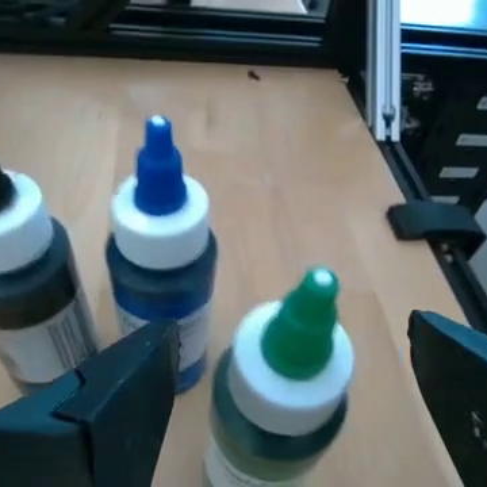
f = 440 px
The sideways direction that takes the gripper toward the blue-tipped bottle at x=163, y=230 is left.
direction to move the green-tipped bottle at x=288, y=365 to reach the blue-tipped bottle at x=163, y=230, left or right: left
Along the image's vertical axis, the green-tipped bottle at x=288, y=365 is displaced from the blue-tipped bottle at x=163, y=230 in this direction: down.
